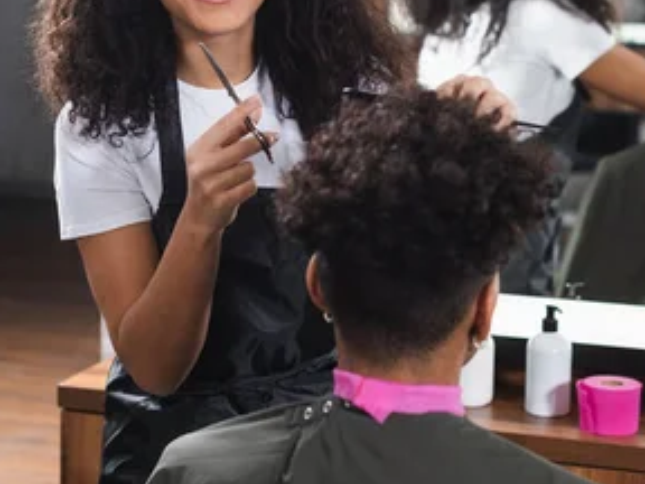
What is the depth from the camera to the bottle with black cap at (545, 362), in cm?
218.2
